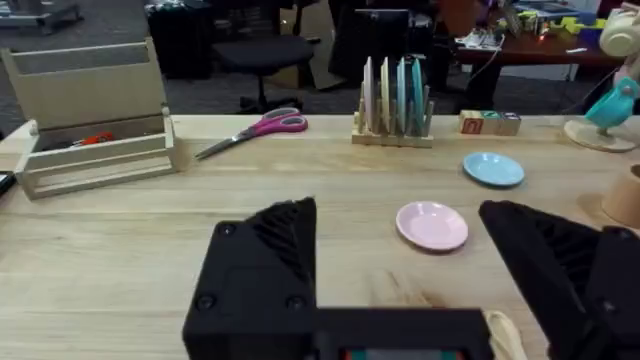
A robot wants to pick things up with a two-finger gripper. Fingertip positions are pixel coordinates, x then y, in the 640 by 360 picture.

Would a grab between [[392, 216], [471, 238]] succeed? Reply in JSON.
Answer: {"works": true}

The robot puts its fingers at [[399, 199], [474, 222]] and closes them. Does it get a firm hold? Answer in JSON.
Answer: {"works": false, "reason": "slips"}

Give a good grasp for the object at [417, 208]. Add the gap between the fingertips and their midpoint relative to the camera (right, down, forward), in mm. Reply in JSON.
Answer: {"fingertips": [[391, 218], [471, 240]], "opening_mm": 90, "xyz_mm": [130, 52, 418]}

